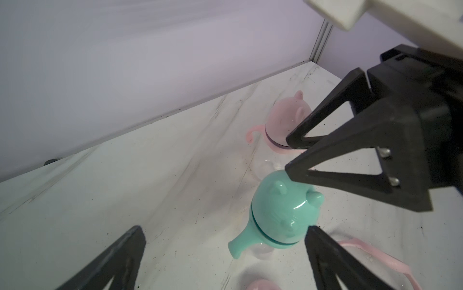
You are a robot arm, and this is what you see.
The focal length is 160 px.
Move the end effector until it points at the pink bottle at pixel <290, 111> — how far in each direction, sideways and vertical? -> 89 mm right and 21 mm up to line up with the pink bottle at pixel <290, 111>.
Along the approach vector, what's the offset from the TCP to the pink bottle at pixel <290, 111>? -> Estimated 164 mm.
